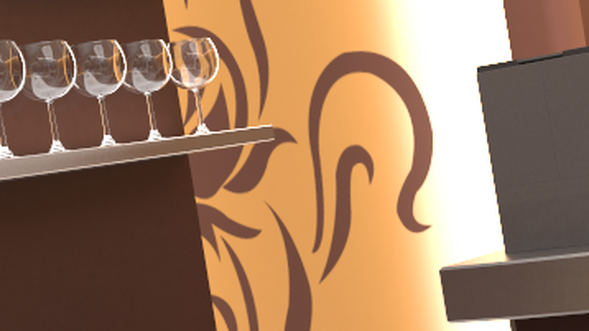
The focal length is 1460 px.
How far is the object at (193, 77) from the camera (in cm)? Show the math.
Edge pixels: (192, 37), (199, 134)
Real size ≈ 22.4 cm
Size in the image = √((199 − 192)² + (134 − 37)²) = 97 px
Distance = focal length × real size ÷ size in the image = 1460 × 22.4 ÷ 97 = 337.2 cm
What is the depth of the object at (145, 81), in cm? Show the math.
Edge pixels: (149, 39), (149, 141)
Real size ≈ 22.3 cm
Size in the image = 141 − 39 = 102 px
Distance = focal length × real size ÷ size in the image = 1460 × 22.3 ÷ 102 = 319.2 cm
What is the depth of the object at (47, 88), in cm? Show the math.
Edge pixels: (47, 40), (62, 151)
Real size ≈ 22.1 cm
Size in the image = √((62 − 47)² + (151 − 40)²) = 112 px
Distance = focal length × real size ÷ size in the image = 1460 × 22.1 ÷ 112 = 288.1 cm
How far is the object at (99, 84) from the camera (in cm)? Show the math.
Edge pixels: (99, 40), (104, 147)
Real size ≈ 22.2 cm
Size in the image = √((104 − 99)² + (147 − 40)²) = 107 px
Distance = focal length × real size ÷ size in the image = 1460 × 22.2 ÷ 107 = 302.9 cm
